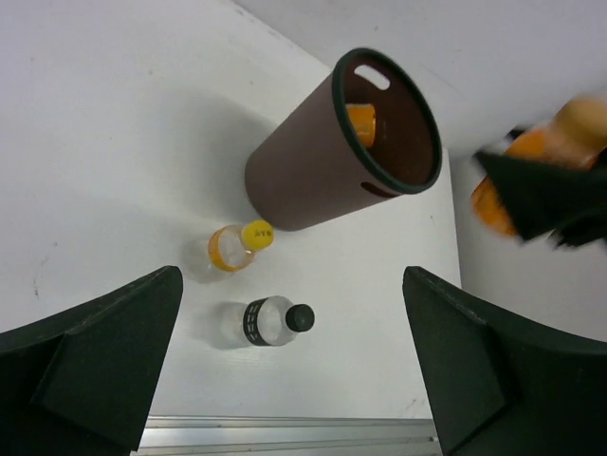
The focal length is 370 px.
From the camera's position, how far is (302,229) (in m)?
0.62

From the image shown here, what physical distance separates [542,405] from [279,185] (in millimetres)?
474

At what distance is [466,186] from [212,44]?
0.75 meters

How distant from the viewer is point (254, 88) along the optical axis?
65.6cm

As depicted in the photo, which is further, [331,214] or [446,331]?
[331,214]

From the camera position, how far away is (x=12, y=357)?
0.07 m

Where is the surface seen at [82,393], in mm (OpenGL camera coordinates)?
(-52, -37, -85)

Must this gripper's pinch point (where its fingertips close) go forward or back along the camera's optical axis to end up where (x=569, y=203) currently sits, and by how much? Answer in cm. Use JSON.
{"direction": "forward", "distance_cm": 11.1}

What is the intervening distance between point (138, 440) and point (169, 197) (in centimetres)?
42.8

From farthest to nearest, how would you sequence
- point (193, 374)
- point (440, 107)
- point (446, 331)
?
point (440, 107), point (193, 374), point (446, 331)

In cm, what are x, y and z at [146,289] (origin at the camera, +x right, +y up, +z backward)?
(-5.1, -1.8, -11.9)

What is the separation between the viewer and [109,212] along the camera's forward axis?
0.45 metres

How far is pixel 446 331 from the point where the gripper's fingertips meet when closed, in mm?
65

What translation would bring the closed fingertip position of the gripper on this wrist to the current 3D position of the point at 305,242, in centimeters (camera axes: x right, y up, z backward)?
(0.6, 0.0, -48.2)

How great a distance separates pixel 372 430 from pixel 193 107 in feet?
1.95

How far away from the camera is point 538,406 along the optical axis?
6.4 cm

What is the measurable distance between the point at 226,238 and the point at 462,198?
79.7 cm

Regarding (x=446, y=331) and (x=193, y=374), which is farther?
(x=193, y=374)

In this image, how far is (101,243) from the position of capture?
0.44 m

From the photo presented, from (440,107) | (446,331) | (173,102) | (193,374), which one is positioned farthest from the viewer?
(440,107)

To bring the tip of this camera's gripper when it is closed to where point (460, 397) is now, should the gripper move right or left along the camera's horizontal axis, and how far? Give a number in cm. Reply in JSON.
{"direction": "right", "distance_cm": 4.6}

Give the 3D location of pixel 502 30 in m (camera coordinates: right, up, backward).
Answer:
(0.379, 0.390, -0.707)

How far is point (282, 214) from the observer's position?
0.56m

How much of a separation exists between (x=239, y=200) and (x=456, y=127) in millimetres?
674

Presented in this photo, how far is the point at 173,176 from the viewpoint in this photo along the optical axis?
0.52 metres

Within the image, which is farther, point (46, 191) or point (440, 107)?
point (440, 107)

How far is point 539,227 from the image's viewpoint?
27.8cm
